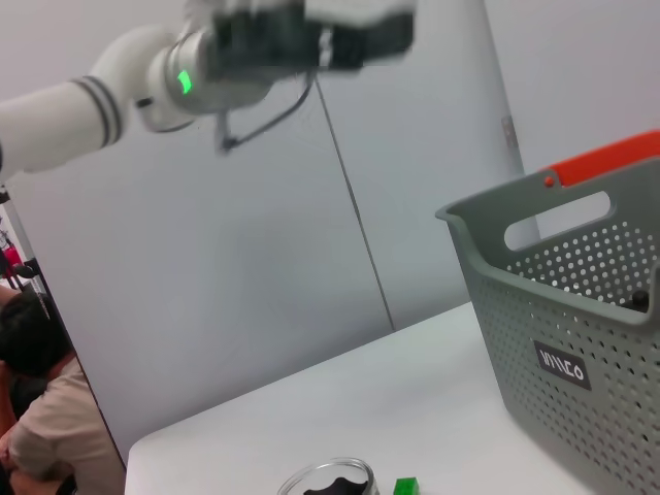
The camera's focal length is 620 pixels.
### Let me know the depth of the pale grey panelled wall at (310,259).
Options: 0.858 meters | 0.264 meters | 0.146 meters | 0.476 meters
0.858 meters

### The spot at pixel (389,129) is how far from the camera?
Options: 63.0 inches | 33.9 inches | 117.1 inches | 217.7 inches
33.9 inches

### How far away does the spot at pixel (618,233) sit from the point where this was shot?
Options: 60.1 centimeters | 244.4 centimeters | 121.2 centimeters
60.1 centimeters

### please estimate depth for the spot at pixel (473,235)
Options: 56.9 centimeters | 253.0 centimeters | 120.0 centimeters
56.9 centimeters

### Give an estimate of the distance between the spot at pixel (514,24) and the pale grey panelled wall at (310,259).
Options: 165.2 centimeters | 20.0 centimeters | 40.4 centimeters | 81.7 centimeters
40.4 centimeters

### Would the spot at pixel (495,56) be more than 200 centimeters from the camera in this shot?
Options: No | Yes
No

